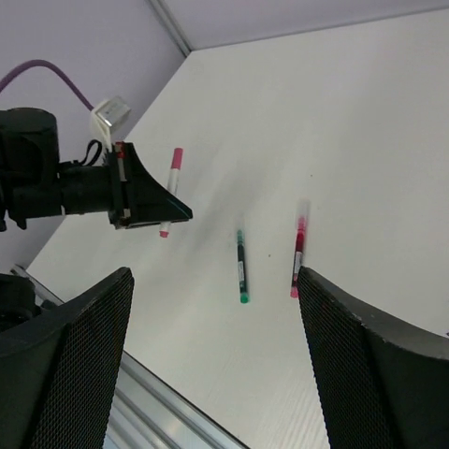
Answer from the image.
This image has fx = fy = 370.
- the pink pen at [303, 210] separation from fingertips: 375 millimeters
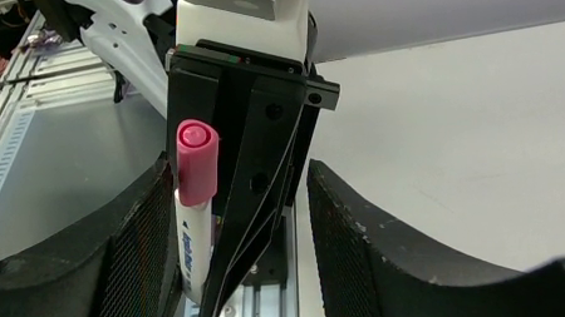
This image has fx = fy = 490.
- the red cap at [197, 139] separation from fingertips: 18 millimeters
